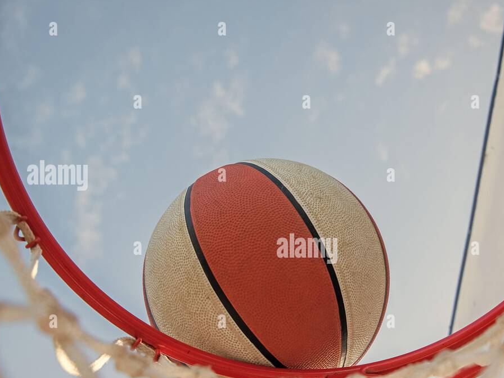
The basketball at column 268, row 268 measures 0.235 m across.
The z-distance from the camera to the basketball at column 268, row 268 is 0.702 m.
